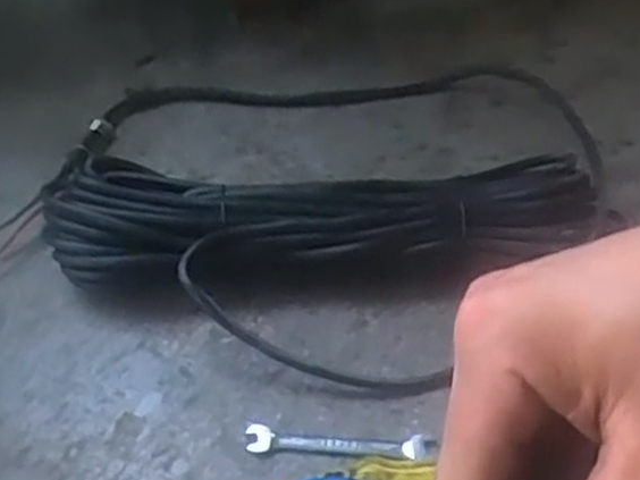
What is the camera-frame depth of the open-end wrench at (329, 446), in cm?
51.1
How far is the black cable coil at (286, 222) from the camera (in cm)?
61.0
